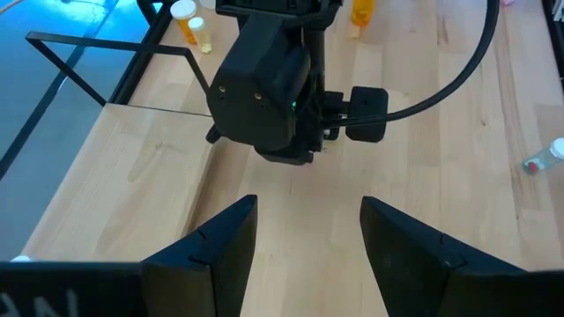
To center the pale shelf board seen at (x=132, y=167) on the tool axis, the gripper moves 22.3 centimeters to the left and 8.9 centimeters down.
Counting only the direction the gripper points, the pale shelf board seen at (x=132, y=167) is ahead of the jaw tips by 27.2 centimeters.
